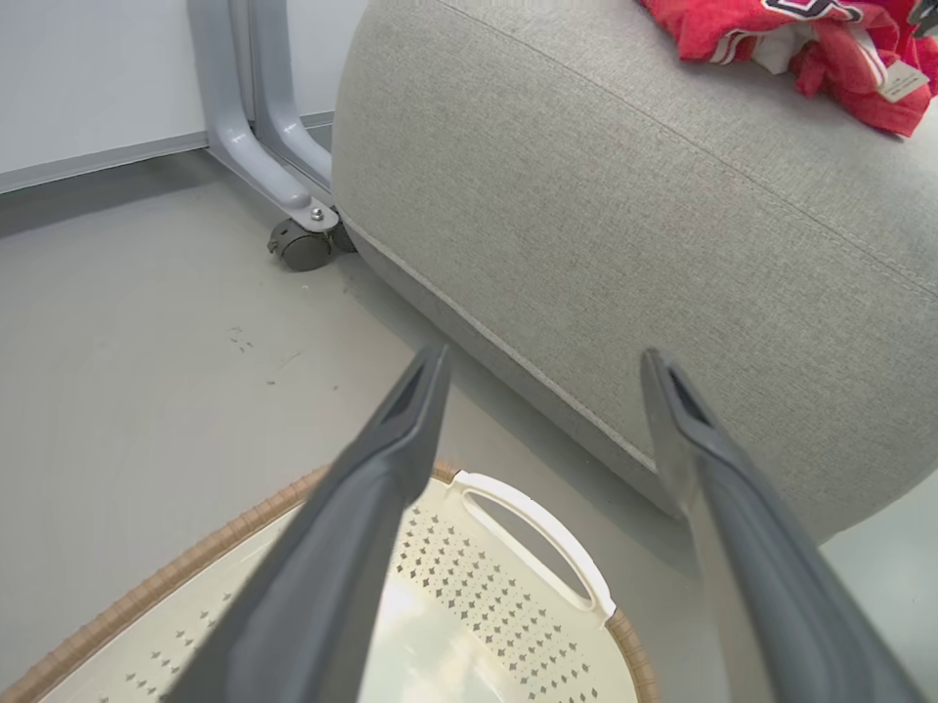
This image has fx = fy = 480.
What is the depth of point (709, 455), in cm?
7.6
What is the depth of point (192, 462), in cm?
38.3
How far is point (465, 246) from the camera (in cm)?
38.3
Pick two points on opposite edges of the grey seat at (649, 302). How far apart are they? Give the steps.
True size ≈ 31.6 cm
Edge pixels: (598, 458), (727, 67)
Size in the image = √((727 - 598)² + (458 - 67)²) = 412 px
